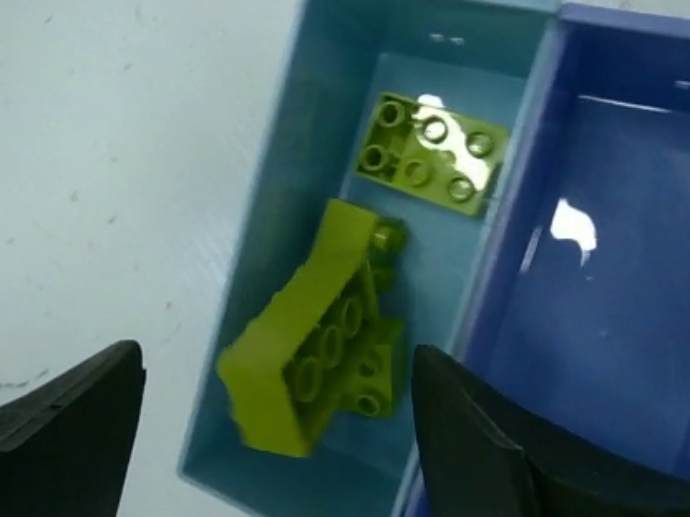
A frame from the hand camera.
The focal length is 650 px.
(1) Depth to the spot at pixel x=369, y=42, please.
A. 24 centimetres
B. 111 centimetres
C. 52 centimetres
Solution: A. 24 centimetres
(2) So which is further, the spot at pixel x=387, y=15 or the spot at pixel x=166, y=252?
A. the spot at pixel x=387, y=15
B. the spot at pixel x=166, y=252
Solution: B. the spot at pixel x=166, y=252
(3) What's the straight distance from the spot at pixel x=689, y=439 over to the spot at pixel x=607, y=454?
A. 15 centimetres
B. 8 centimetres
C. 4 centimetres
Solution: A. 15 centimetres
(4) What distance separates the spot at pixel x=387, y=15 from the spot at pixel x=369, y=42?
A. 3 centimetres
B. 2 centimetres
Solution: A. 3 centimetres
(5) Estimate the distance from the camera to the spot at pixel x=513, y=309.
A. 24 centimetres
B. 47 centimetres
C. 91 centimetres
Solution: A. 24 centimetres
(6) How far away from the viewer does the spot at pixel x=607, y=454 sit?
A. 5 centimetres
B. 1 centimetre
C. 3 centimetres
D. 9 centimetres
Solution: D. 9 centimetres
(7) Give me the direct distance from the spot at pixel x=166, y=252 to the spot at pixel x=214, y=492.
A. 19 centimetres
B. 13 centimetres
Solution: B. 13 centimetres
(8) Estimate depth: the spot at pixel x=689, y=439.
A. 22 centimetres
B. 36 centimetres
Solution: A. 22 centimetres
